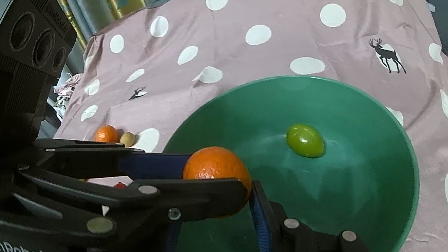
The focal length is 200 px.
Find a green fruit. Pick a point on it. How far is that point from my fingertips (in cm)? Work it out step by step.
Where the fingertips would meet: pixel (221, 190), depth ≈ 12.9 cm
Green fruit: pixel (305, 141), depth ≈ 19.6 cm
Ahead = object depth - fingertip depth = 19.6 - 12.9 = 6.7 cm
Right of the fingertips ≈ 8.9 cm
Down from the fingertips ≈ -3.1 cm
Straight-line distance = √(ahead² + right² + down²) = √(6.7² + 8.9² + (-3.1)²) = 11.6 cm
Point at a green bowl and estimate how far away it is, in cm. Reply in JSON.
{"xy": [362, 187], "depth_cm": 14.9}
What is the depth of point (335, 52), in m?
0.332
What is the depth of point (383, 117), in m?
0.124
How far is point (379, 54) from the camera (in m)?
0.279
